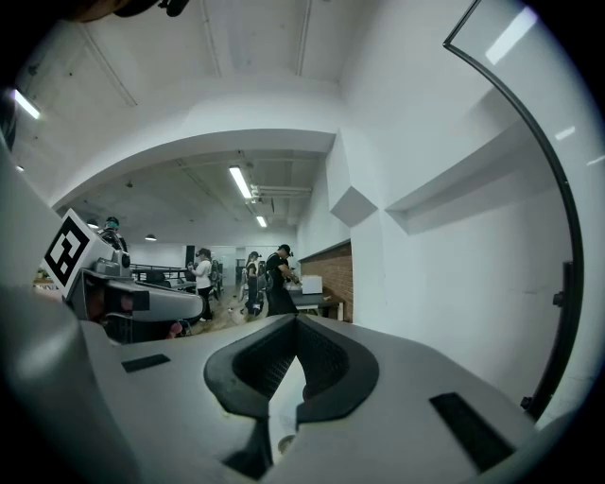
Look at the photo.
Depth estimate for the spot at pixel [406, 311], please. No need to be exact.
63 cm
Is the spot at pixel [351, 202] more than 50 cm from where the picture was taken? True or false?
true
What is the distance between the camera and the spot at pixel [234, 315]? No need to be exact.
297 cm
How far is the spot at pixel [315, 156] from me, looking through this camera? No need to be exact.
227 cm
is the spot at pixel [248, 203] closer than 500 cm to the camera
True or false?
true
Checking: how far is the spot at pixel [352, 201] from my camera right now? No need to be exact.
84 cm
